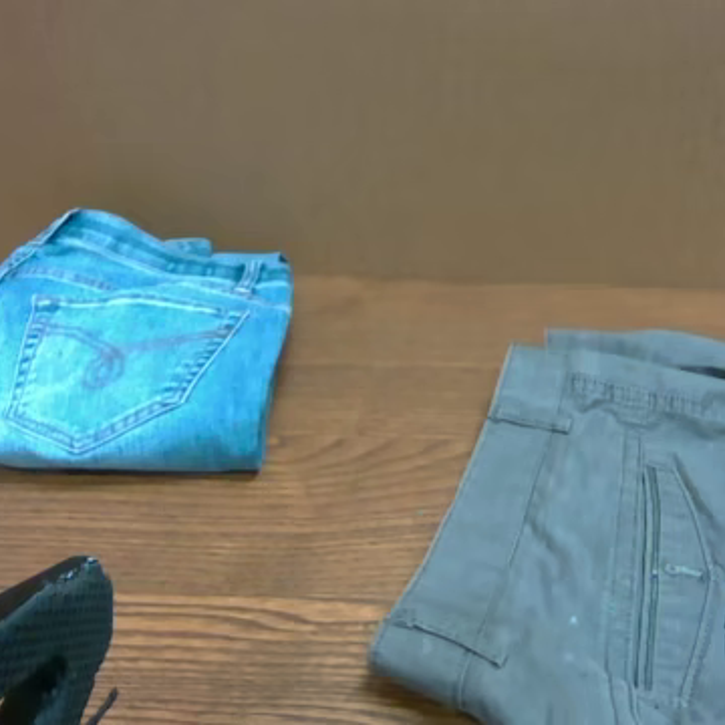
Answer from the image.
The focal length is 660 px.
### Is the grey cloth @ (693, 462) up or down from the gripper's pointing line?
down

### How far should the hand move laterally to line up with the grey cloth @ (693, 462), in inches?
6.4 in right

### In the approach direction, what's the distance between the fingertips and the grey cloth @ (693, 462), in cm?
~25.7 cm

